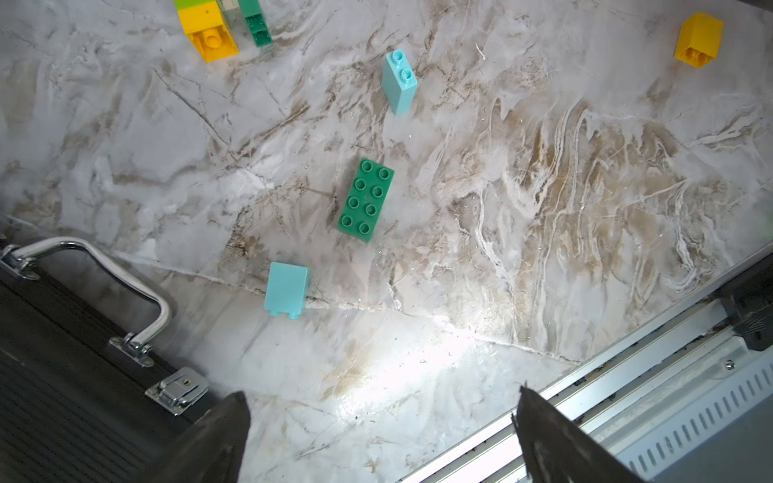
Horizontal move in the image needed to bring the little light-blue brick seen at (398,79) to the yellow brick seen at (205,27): left.
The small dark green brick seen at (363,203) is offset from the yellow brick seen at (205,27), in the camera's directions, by 12.7 centimetres right, 13.1 centimetres down and 1.9 centimetres forward.
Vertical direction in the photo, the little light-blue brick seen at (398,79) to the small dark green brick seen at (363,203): down.
